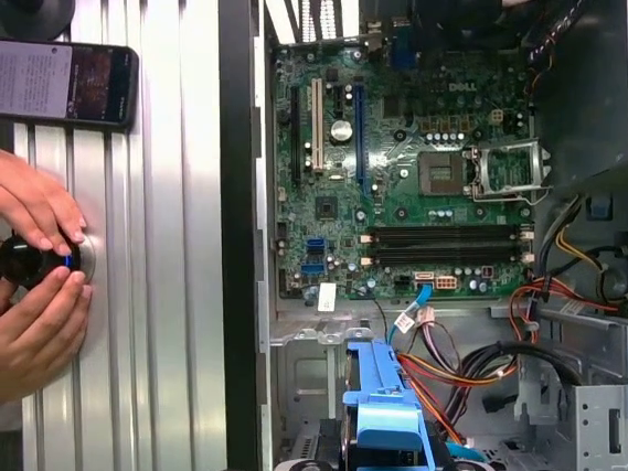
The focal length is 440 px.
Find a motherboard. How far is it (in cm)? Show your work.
Pixel: (411, 170)
Opposite edges: (410, 52), (410, 295)
Size in the image = 295 - 52 = 243 px
True size: about 23.3 cm
Distance from the camera = focal length * true size / size in the image = 440 * 23.3 / 243 = 42.2 cm
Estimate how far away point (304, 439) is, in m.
0.412
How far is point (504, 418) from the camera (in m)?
0.431
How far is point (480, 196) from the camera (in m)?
0.415
